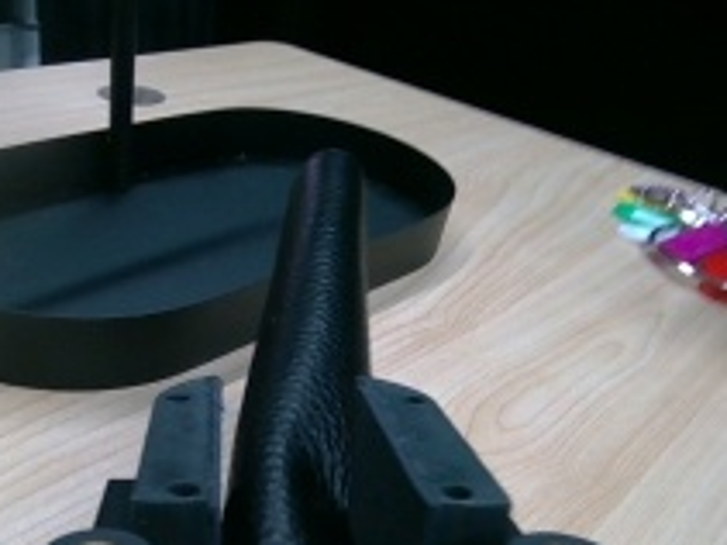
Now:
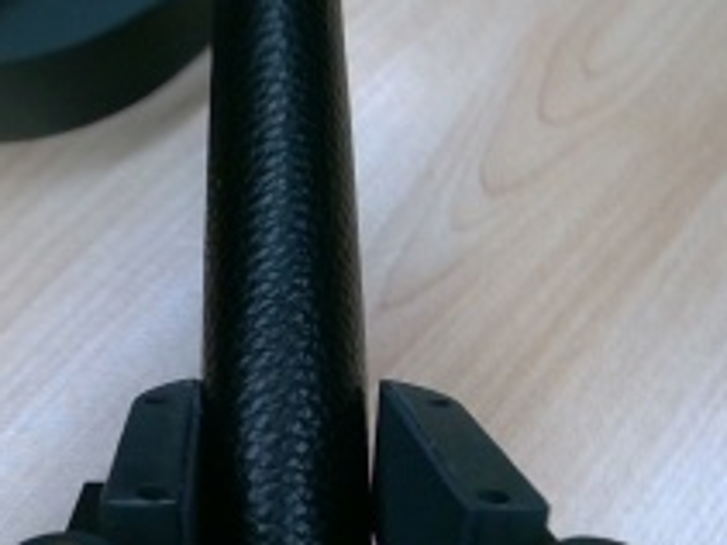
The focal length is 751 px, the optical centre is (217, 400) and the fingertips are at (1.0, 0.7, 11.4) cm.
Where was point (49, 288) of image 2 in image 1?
[41, 492]
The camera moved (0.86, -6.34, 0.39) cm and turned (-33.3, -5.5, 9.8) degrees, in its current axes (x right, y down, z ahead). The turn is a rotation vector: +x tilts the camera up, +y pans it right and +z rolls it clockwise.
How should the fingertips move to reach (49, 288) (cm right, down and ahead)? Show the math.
In image 1: (41, 492)
Lens distortion: small
With the camera's turn undone = (41, 492) rotated by (33.3, 5.5, -9.8) degrees = (84, 60)
Disparity in y = 60 - 288 = -228 px
Pixels from centre = 60 - 400 = -340 px
Depth = (focal length · move down - pixels from centre · move ahead) / disparity = (751 · (-6.34) - (-340) · 0.39) / (-228) = (-4761.34 - (-132.6)) / (-228) = -4628.74 / (-228) = 20.3 cm
Right of the camera = (x - centre x) · depth / focal length = (49 - 217) · 20.3 / 751 = -4.5 cm
Down from the camera = (y - centre y) · depth / focal length = (288 - 400) · 20.3 / 751 = -3.0 cm
From the fingertips = (right, down, depth) - fingertips = (-4.5, -3.0, 20.3) - (1.0, 0.7, 11.4) = (-5.5, -3.7, 8.9) cm
Between the fingers? no
